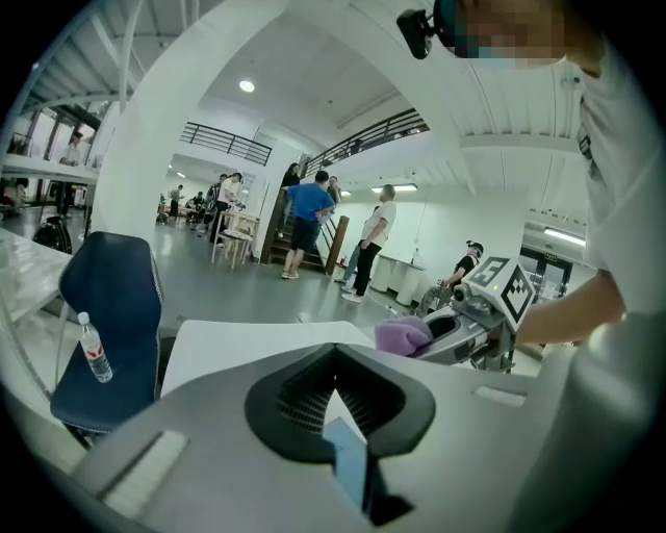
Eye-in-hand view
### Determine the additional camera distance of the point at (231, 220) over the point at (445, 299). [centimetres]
56 cm

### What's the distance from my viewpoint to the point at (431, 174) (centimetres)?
253 cm

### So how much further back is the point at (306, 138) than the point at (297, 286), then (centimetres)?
285 cm

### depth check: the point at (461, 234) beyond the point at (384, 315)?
yes

